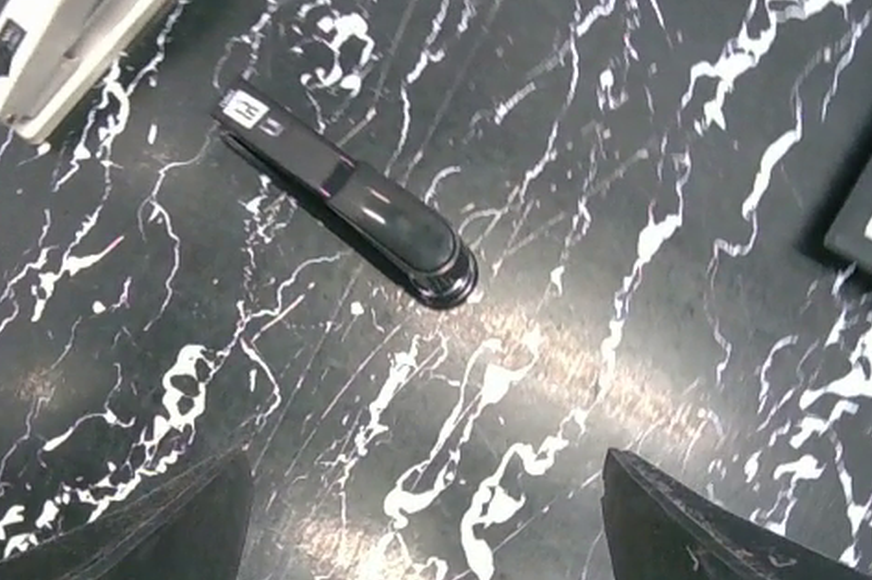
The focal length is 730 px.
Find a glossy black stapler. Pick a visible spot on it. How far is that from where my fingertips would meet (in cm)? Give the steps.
Where the fingertips would meet: pixel (424, 469), depth ~ 14.9 cm
Glossy black stapler: pixel (396, 231), depth ~ 31.2 cm
Ahead = object depth - fingertip depth = 31.2 - 14.9 = 16.3 cm
Right of the fingertips ~ -1.4 cm
Down from the fingertips ~ -8.0 cm
Straight-line distance = sqrt(ahead**2 + right**2 + down**2) = sqrt(16.3**2 + (-1.4)**2 + (-8.0)**2) = 18.2 cm
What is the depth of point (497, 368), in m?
0.368
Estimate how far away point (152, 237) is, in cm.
37.8
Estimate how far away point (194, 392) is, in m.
0.375
